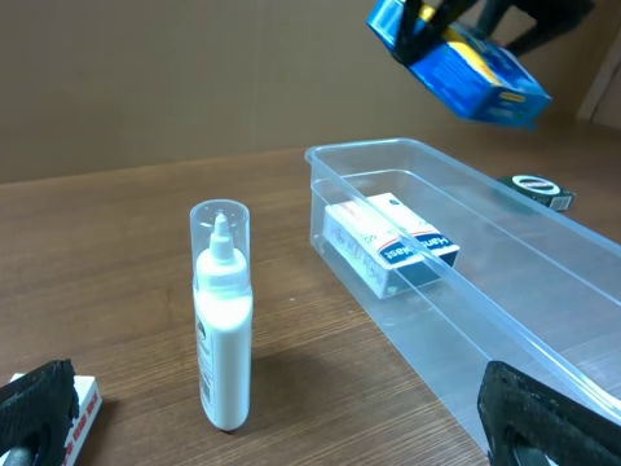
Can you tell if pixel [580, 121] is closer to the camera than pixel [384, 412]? no
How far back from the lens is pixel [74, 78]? 47.9 cm
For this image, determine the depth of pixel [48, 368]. 8.2 cm
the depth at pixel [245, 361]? 22.6 cm
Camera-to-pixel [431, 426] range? 27.1 cm
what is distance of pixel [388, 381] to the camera 29.8 cm
